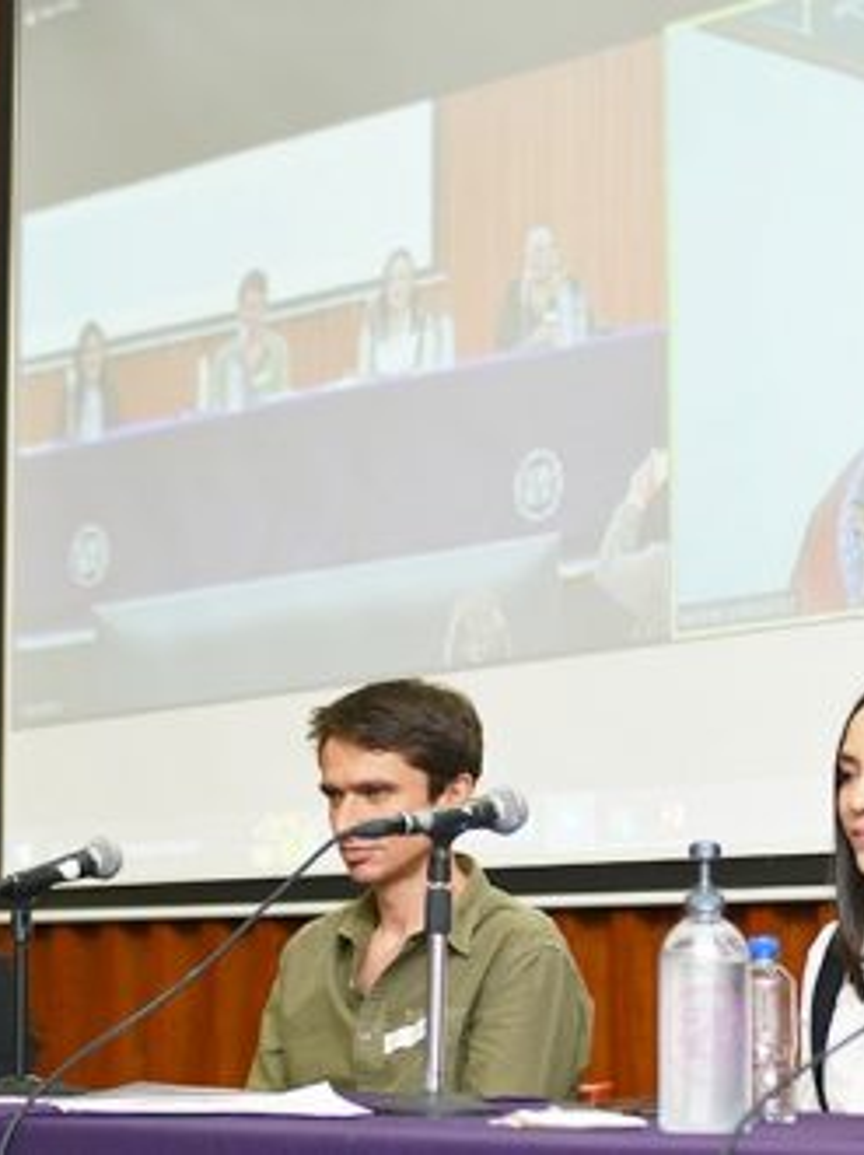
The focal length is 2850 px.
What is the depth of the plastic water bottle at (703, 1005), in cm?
244.9
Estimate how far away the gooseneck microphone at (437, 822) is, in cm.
287.3
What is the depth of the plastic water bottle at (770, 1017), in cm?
283.2
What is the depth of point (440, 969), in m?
2.797
